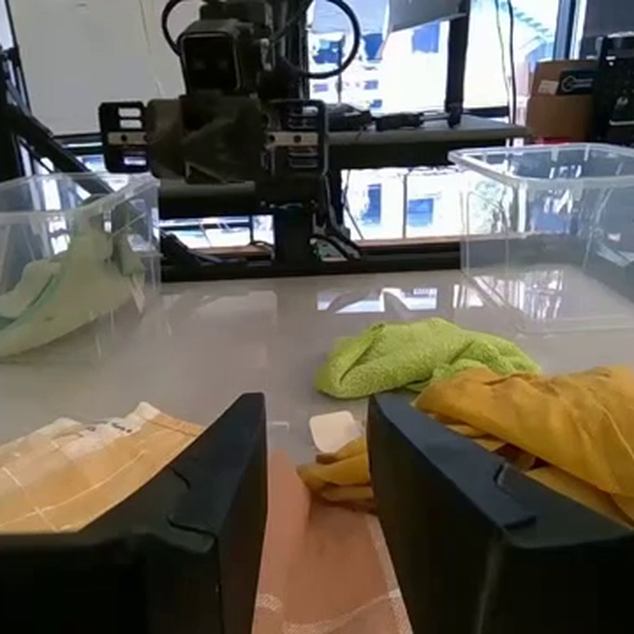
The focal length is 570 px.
Q: How far is the mustard yellow cloth at [601, 442] from me, looking through this camera?
A: 26.8 cm.
Q: In the wrist camera image, what side-to-side and up-down translation aligns the tool tip with the mustard yellow cloth at [601, 442]?
A: The offset is 14.5 cm right and 9.2 cm down.
Q: Looking at the gripper, is the green towel at [402, 354] off to its left or its right?
A: Right.
Q: The green towel at [402, 354] — depth?
A: Somewhere near 45.4 cm.
